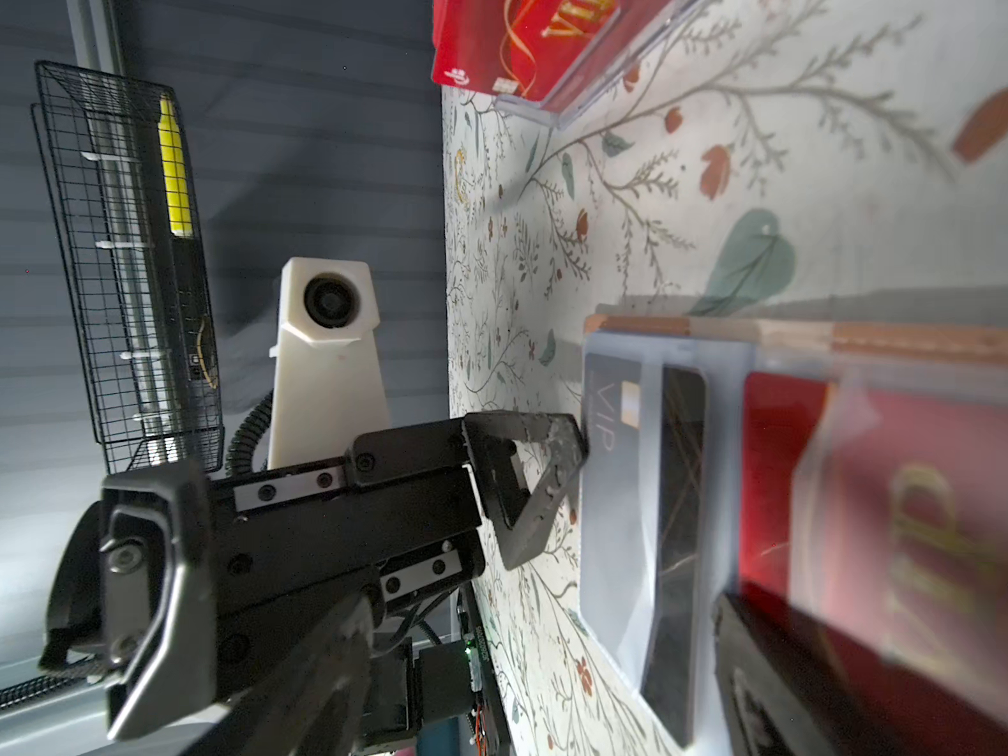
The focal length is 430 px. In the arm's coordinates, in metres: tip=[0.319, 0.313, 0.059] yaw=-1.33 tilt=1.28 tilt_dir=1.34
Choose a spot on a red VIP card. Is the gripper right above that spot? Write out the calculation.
Red VIP card: at (916, 518)
Spot straight below the gripper: (703, 585)
Gap right in the picture ≈ 0.046 m
Gap up in the picture ≈ 0.030 m
Picture right, in the arm's axes = (cos(yaw), sin(yaw)) = (cos(-1.33), sin(-1.33)) = (0.238, -0.971)
Picture up, in the arm's axes = (-sin(yaw), cos(yaw)) = (0.971, 0.238)
Move = gap right * picture right + gap up * picture up = 0.046 * (0.238, -0.971) + 0.030 * (0.971, 0.238) = (0.040, -0.038) m
Goal = tip + move = (0.319, 0.313) + (0.040, -0.038) = (0.359, 0.275) m
Distance to move = sqrt(0.040^2 + (-0.038)^2) = 0.055 m
Lined up (within 0.02 m)? 0.055 >= 0.02, so no
